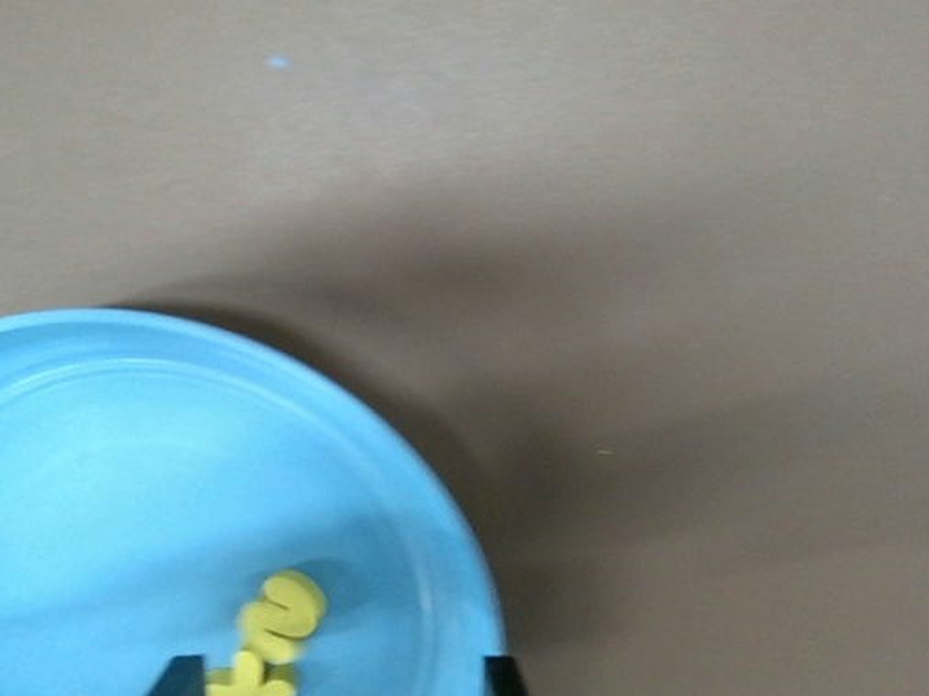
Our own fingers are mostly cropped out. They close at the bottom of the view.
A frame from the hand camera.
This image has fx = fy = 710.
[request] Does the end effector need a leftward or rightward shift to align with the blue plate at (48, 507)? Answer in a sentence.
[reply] The side of the gripper that the blue plate at (48, 507) is on is the left.
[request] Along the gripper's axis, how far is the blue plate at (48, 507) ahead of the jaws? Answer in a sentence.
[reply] The approach depth from the fingertips to the blue plate at (48, 507) is about 3.9 centimetres.
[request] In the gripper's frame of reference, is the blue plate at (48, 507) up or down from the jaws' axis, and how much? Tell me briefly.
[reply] Shift 3.4 centimetres up.
